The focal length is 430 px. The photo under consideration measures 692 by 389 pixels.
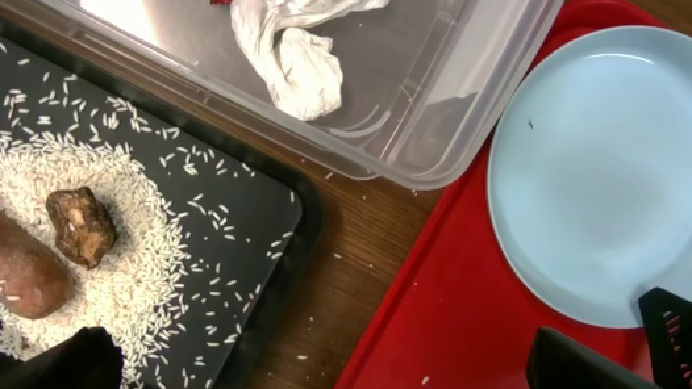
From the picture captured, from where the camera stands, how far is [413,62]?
263 mm

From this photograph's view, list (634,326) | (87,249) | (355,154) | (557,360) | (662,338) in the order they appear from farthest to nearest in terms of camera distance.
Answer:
(634,326) > (662,338) > (87,249) > (355,154) > (557,360)

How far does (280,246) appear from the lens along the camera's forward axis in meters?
0.259

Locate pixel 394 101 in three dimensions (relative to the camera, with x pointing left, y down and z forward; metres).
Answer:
(-0.029, -0.056, 0.262)

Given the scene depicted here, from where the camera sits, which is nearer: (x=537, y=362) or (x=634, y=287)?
(x=537, y=362)

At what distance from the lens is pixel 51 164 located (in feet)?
0.770

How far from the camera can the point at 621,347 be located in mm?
295

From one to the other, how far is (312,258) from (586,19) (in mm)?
227

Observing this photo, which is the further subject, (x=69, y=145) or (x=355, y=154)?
(x=69, y=145)

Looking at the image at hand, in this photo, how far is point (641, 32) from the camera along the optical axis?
0.886 ft

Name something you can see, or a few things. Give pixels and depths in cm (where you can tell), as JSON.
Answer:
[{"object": "shallow black rectangular tray", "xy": [284, 205], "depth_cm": 25.8}, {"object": "clear plastic rectangular tub", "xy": [480, 68]}]

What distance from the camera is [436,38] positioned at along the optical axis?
0.868ft

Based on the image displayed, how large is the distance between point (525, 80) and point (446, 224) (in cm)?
9.9

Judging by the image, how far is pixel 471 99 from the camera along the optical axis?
175mm

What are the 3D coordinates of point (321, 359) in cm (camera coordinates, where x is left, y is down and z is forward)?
(1.6, 10.4, 26.7)

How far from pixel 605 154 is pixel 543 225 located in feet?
0.205

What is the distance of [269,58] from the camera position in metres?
0.228

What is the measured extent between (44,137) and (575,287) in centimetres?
33.9
